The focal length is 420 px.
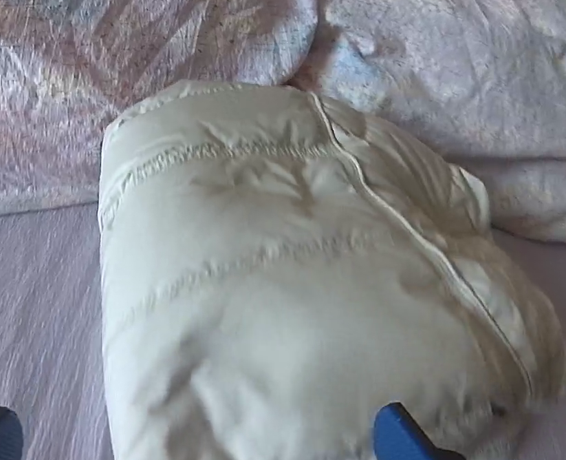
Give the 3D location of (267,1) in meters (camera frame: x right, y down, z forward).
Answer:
(-0.005, -0.222, 0.369)

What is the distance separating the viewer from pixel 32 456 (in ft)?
0.60

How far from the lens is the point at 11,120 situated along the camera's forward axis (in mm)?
309

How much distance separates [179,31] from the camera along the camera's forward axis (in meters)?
0.34

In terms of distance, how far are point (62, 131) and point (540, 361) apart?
0.39 m

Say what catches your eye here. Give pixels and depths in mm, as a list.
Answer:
- white padded jacket [285,297]: 172 mm

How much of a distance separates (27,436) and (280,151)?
229 mm

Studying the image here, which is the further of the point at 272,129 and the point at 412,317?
the point at 272,129

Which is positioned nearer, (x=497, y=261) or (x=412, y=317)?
(x=412, y=317)

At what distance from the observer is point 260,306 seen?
17.0 centimetres

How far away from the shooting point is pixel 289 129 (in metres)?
0.27

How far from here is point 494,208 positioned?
1.613 ft

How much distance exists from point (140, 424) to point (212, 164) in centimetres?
14.2

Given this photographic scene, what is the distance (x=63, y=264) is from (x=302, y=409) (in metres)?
0.24

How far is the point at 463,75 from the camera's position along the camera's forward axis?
418 mm

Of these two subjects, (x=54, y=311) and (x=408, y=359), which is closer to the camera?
(x=408, y=359)

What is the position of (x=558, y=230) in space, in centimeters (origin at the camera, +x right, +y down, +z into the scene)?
(39.7, -1.6, 51.2)

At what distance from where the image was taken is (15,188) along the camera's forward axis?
1.074ft
